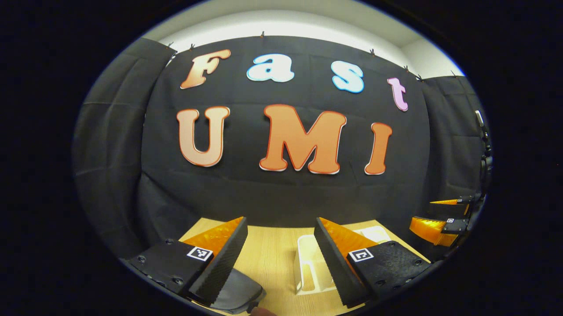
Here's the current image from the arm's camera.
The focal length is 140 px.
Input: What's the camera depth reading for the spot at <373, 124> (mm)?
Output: About 588 mm.
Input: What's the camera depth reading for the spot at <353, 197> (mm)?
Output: About 675 mm.
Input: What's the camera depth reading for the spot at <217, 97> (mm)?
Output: About 579 mm.
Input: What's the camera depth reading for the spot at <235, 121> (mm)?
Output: About 589 mm.
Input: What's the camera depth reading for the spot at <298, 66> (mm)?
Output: About 556 mm.
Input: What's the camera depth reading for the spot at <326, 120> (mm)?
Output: About 591 mm.
